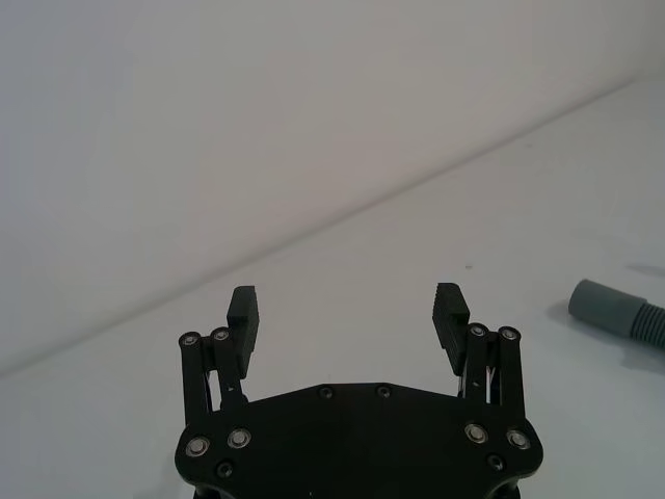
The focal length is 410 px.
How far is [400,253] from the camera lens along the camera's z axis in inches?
17.32

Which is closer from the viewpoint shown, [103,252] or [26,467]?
[26,467]

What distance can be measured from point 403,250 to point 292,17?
0.836 feet

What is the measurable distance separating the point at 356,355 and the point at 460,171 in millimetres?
387

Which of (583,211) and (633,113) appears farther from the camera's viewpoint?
(633,113)

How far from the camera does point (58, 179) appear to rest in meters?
0.320

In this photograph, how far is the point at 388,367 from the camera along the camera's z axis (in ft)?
1.015

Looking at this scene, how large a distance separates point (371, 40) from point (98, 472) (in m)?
0.457

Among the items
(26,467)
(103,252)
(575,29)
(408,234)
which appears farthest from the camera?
(575,29)

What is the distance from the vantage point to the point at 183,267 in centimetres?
41.2

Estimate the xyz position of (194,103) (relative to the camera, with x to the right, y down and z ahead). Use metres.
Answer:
(-0.120, -0.130, 0.359)

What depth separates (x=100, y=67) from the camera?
30.8 cm

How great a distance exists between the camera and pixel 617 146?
62.4 centimetres

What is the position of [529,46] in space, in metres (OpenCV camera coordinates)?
(0.288, -0.299, 0.590)

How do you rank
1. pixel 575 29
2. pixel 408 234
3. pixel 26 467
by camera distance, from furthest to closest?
pixel 575 29
pixel 408 234
pixel 26 467

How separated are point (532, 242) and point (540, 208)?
8.2 cm

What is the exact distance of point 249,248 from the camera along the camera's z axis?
0.452 metres

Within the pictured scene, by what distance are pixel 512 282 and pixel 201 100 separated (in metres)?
0.328

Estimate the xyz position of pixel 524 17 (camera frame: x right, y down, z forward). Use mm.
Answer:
(266, -323, 558)

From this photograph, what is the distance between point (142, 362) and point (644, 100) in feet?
3.002

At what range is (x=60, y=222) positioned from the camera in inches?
13.09

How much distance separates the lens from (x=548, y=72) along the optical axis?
0.647 meters

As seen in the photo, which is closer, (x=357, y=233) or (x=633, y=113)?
(x=357, y=233)
